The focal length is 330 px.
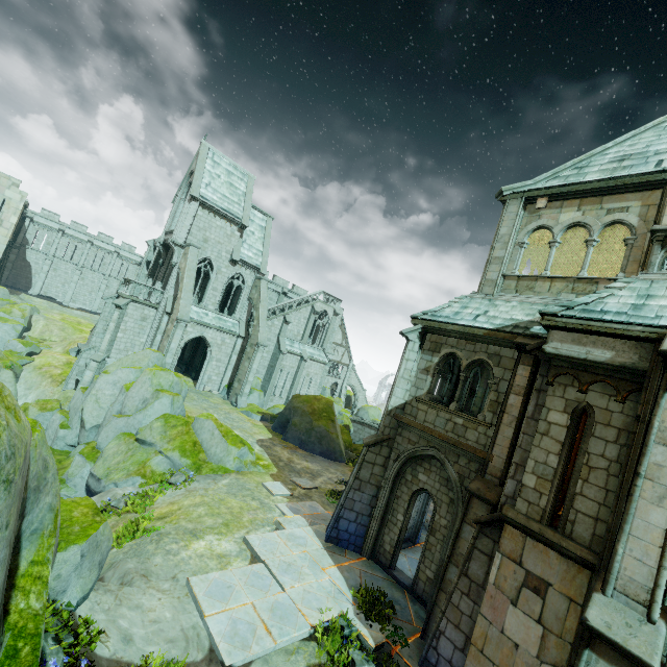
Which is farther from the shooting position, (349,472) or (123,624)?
(349,472)

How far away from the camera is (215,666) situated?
6367mm

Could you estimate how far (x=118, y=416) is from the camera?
18938 mm

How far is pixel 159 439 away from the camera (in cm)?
1652

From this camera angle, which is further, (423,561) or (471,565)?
(423,561)

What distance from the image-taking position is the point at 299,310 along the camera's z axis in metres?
37.8

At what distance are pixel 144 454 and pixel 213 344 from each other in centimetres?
1514

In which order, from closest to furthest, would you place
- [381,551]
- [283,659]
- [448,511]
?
[283,659], [448,511], [381,551]

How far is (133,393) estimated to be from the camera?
63.5ft

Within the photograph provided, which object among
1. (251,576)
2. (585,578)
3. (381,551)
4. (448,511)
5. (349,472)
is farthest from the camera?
(349,472)

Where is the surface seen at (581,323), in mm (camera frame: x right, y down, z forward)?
(5010, -200, 6750)

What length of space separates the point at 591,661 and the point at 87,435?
24912 millimetres

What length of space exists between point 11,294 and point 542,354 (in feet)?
197

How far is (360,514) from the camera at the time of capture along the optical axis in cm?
1157

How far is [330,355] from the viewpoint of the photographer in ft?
147

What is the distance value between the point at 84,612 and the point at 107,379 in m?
18.9

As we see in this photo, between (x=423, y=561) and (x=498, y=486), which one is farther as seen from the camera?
(x=423, y=561)

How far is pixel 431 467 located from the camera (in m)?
10.9

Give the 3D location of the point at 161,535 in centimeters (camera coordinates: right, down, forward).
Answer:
(-488, 571, 945)

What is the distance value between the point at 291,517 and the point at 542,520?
873cm

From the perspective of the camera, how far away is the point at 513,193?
484 inches

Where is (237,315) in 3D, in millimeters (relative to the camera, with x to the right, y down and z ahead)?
(-9331, -1765, 32281)

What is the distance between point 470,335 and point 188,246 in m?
24.6
